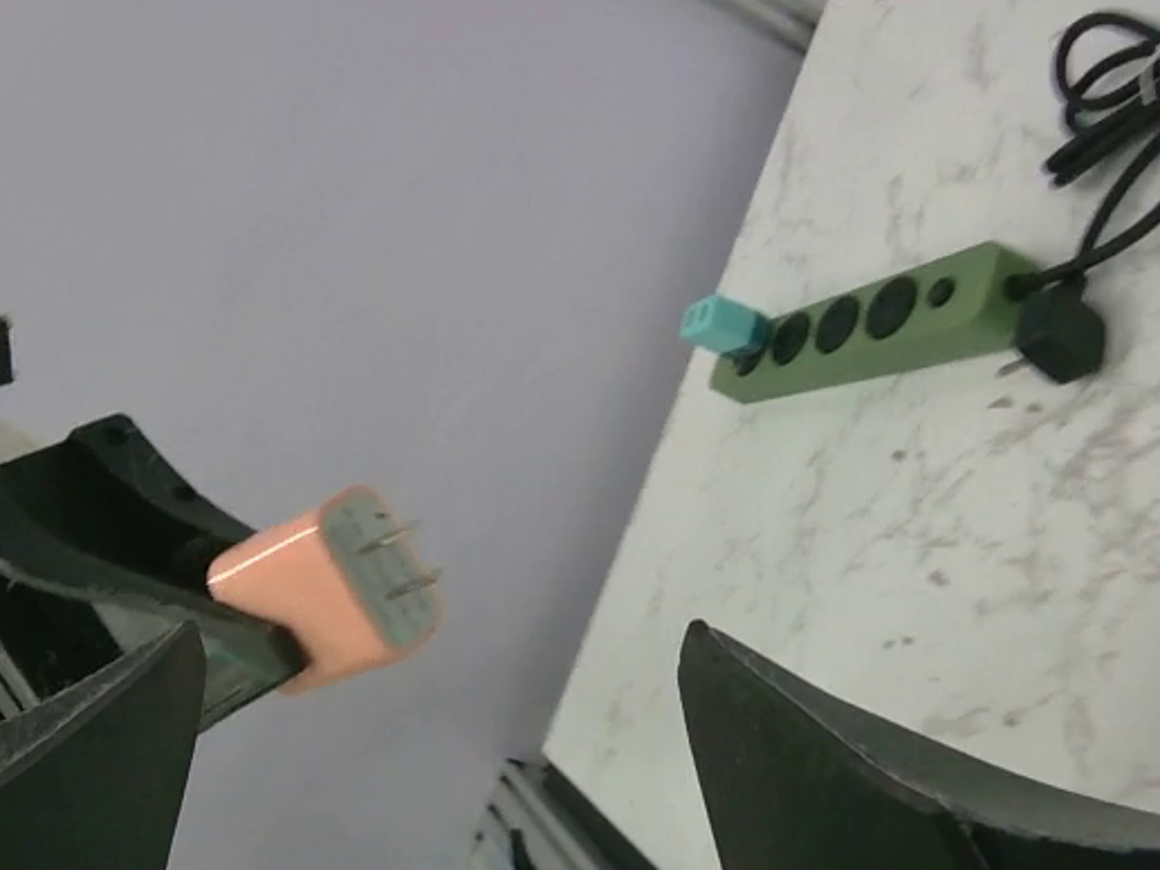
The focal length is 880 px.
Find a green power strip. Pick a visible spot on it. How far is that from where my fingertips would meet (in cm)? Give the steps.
Where the fingertips would meet: at (440, 649), depth ~ 14.9 cm
Green power strip: at (873, 324), depth ~ 48.3 cm
Forward = object depth - fingertip depth = 48.3 - 14.9 = 33.4 cm
Right of the fingertips ~ 23.6 cm
Down from the fingertips ~ -13.3 cm
Distance = sqrt(forward**2 + right**2 + down**2) = sqrt(33.4**2 + 23.6**2 + (-13.3)**2) = 43.0 cm
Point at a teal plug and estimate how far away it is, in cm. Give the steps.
Pixel: (716, 324)
Edge pixels: (685, 311), (764, 343)
Span in pixels = sqrt((764 - 685)**2 + (343 - 311)**2) = 85 px
Actual span ~ 5.7 cm
Distance from the camera = focal length * actual span / span in pixels = 880 * 5.7 / 85 = 59.0 cm
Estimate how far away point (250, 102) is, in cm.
70.3
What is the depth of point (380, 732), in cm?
79.0
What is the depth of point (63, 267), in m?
0.683
